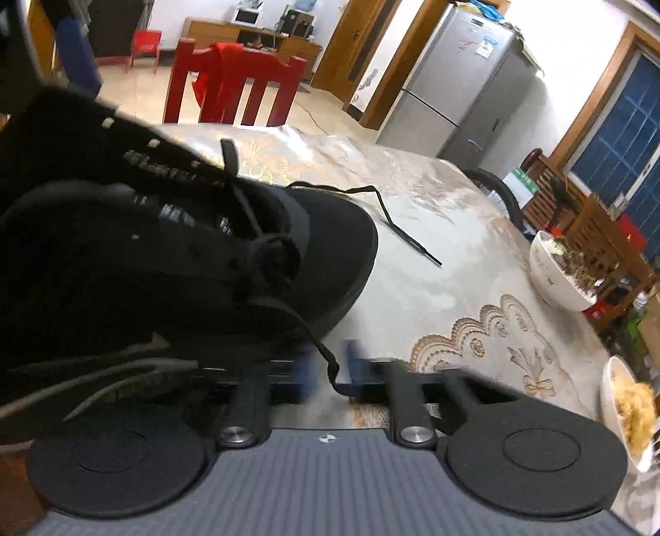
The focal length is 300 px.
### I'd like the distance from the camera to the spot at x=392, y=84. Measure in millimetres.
About 2668 mm.

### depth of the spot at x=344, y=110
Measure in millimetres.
About 3161 mm.

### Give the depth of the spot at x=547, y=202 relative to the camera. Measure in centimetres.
About 159.5 cm.

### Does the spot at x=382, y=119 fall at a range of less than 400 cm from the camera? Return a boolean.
True

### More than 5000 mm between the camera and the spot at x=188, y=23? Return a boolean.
False

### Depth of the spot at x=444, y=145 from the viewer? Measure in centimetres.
About 172.4 cm.

